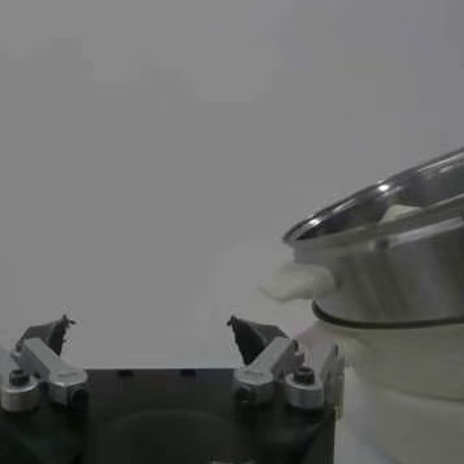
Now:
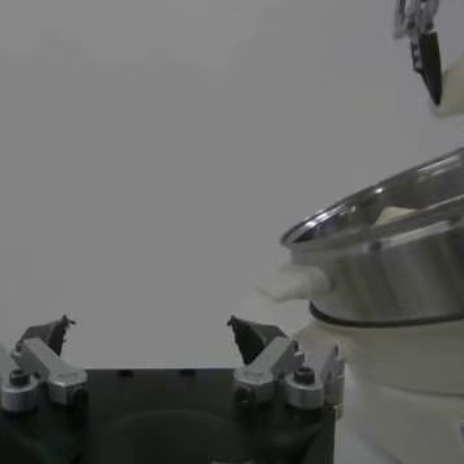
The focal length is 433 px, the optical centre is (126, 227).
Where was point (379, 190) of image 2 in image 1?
[385, 188]
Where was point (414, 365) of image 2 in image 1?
[423, 368]
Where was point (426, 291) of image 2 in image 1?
[436, 291]
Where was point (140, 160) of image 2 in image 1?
[139, 157]
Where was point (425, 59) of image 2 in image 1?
moved
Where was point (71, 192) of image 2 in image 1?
[67, 189]
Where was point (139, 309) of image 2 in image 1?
[137, 310]
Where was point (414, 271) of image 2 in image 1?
[424, 270]
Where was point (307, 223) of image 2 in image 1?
[310, 221]
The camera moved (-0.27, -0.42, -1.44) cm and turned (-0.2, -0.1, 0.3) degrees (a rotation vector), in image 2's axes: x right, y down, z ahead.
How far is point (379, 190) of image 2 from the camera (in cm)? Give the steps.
Same point in image 1: (385, 188)
Lens distortion: small
With the camera's turn undone = (385, 188) rotated by (0.2, 0.1, -0.3) degrees = (386, 185)
Shift in x = 386 - 379 = 7 px, too small to triangulate
Estimated depth ~ 48.0 cm
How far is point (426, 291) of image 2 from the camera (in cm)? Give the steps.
Same point in image 1: (436, 291)
Lens distortion: small
With the camera's turn undone = (436, 291) rotated by (0.2, 0.1, -0.3) degrees = (437, 288)
Shift in x = 437 - 426 = 11 px
Pixels from centre = 437 - 126 = 311 px
Depth = (focal length * move right - pixels from centre * move ahead) / shift = (433 * (-0.27) - 311 * (-1.44)) / 11 = (-116.91 - (-447.84)) / 11 = 330.93 / 11 = 30.1 cm
